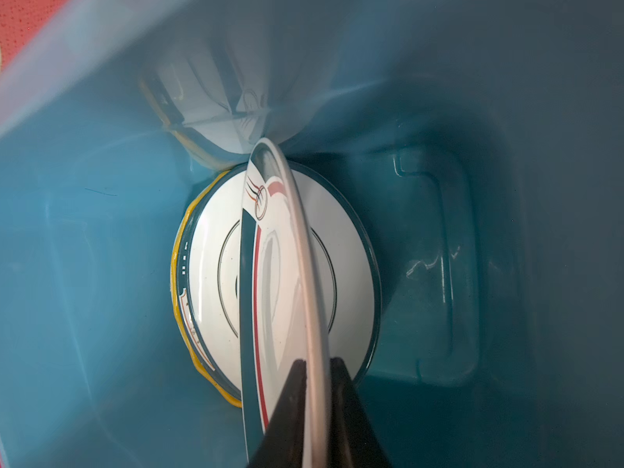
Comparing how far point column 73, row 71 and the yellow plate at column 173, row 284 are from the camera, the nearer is point column 73, row 71.
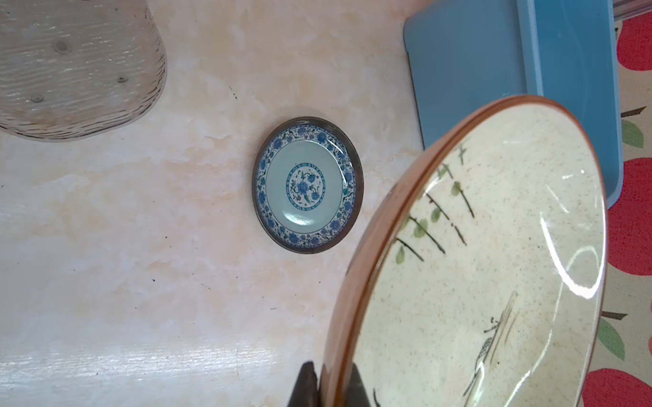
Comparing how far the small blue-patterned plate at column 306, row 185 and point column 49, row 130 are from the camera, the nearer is point column 49, row 130.
